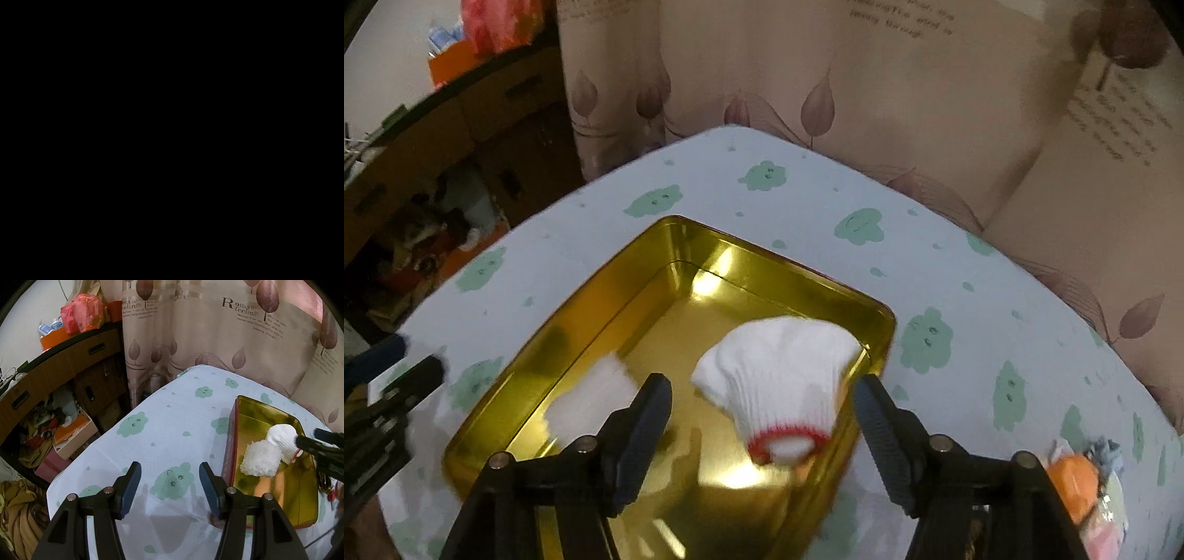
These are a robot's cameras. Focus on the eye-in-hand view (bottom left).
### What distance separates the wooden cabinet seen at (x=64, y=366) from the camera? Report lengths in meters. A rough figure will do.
Somewhere near 0.37 m.

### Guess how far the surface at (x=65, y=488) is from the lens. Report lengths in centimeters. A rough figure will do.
15 cm from the camera.

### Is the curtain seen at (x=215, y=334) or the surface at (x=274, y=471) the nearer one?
That's the surface at (x=274, y=471).

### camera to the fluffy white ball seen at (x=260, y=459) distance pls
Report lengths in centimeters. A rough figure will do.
About 14 cm from the camera.

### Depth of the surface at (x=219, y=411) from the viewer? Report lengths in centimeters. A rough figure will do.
Depth: 27 cm.

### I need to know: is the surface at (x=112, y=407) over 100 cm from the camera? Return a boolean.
false

